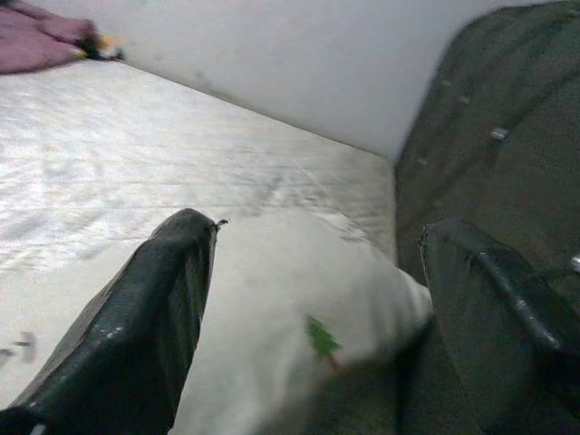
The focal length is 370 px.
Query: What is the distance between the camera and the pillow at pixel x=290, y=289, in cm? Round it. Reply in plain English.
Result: 41 centimeters or so.
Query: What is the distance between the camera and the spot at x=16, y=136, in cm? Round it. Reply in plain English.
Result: 82 centimeters or so.
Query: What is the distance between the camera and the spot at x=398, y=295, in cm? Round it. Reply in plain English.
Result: 50 centimeters or so.
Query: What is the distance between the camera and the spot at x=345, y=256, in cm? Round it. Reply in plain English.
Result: 51 centimeters or so.
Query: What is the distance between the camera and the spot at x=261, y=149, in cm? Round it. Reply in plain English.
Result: 113 centimeters or so.
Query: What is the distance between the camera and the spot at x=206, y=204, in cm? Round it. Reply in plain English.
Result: 81 centimeters or so.
